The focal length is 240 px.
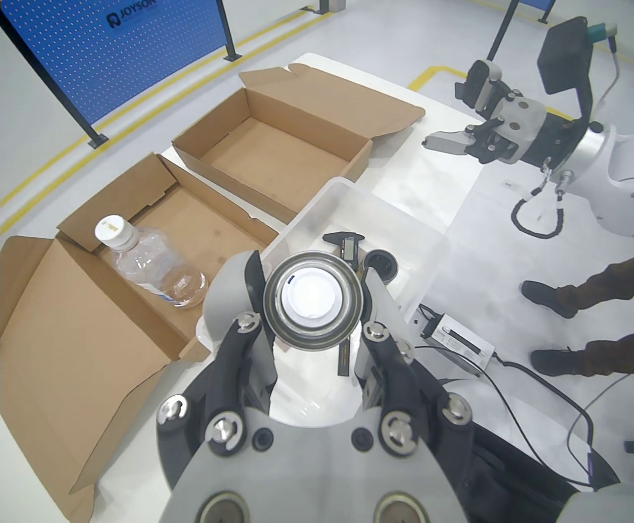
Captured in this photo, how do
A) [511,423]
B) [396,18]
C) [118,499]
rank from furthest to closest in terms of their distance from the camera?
[396,18], [511,423], [118,499]

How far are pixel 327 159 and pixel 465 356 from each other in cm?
93.0

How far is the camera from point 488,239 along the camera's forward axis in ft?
4.11

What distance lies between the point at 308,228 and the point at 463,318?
1036mm

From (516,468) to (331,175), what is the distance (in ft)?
3.07

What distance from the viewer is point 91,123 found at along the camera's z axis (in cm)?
168.8

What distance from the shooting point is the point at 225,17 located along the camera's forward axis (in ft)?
6.33

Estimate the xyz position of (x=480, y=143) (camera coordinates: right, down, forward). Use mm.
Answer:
(192, -146, 260)

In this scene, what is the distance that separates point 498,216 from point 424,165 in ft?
3.80

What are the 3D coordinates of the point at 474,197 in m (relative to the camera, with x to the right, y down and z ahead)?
(0.960, -0.442, 1.371)

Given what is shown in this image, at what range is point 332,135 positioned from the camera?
1.562ft

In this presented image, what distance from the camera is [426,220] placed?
445 millimetres

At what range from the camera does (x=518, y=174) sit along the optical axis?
1.44 meters

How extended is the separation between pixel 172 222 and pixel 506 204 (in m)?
1.70

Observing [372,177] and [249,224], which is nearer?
[249,224]

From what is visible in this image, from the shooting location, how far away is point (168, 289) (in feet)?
1.00

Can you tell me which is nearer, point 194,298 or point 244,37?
point 194,298

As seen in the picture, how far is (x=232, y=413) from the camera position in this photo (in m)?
0.06

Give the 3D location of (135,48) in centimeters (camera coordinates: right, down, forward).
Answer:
(-132.5, -168.0, 161.3)

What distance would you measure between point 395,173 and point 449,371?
87.8cm

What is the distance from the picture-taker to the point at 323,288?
0.11m

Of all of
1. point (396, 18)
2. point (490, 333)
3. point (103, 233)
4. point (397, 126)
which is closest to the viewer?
point (103, 233)

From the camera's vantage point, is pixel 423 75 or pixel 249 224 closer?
pixel 249 224
